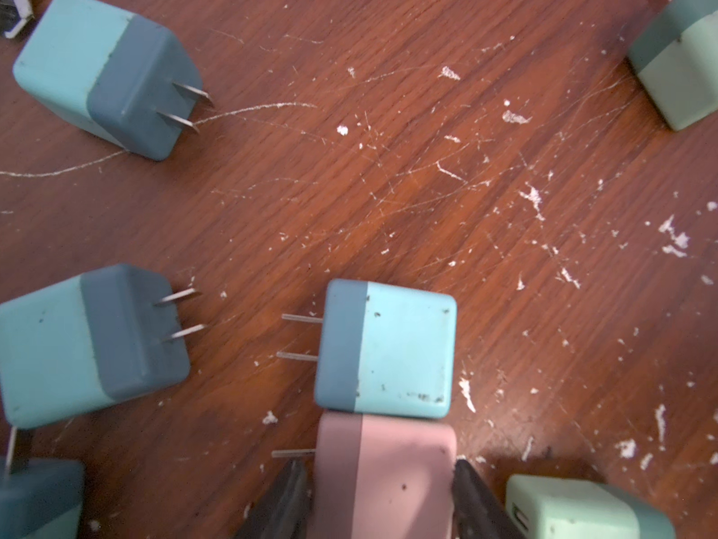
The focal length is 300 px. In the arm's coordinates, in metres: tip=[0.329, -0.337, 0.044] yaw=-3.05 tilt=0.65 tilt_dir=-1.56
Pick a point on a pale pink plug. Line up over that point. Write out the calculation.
Pale pink plug: pixel (381, 471)
Where the gripper would land: (374, 464)
Error right in the picture ≈ 0.001 m
Error up in the picture ≈ 0.001 m
Picture right, in the arm's axes = (cos(yaw), sin(yaw)) = (cos(-3.05), sin(-3.05)) = (-0.996, -0.091)
Picture up, in the arm's axes = (-sin(yaw), cos(yaw)) = (0.091, -0.996)
Move = error right * picture right + error up * picture up = 0.001 * (-0.996, -0.091) + 0.001 * (0.091, -0.996) = (-0.001, -0.001) m
Goal = tip + move = (0.329, -0.337) + (-0.001, -0.001) = (0.328, -0.338) m
Distance to move = sqrt((-0.001)^2 + (-0.001)^2) = 0.001 m
Already lined up (within 0.02 m)? 0.001 < 0.02, so yes
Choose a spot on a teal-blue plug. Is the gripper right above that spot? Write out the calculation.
Teal-blue plug: pixel (386, 348)
Where the gripper would land: (374, 464)
Error right in the picture ≈ 0.003 m
Error up in the picture ≈ 0.033 m
Picture right, in the arm's axes = (cos(yaw), sin(yaw)) = (cos(-3.05), sin(-3.05)) = (-0.996, -0.091)
Picture up, in the arm's axes = (-sin(yaw), cos(yaw)) = (0.091, -0.996)
Move = error right * picture right + error up * picture up = 0.003 * (-0.996, -0.091) + 0.033 * (0.091, -0.996) = (0.000, -0.033) m
Goal = tip + move = (0.329, -0.337) + (0.000, -0.033) = (0.329, -0.370) m
Distance to move = sqrt(0.000^2 + (-0.033)^2) = 0.033 m
Lined up (within 0.02 m)? 0.033 >= 0.02, so no
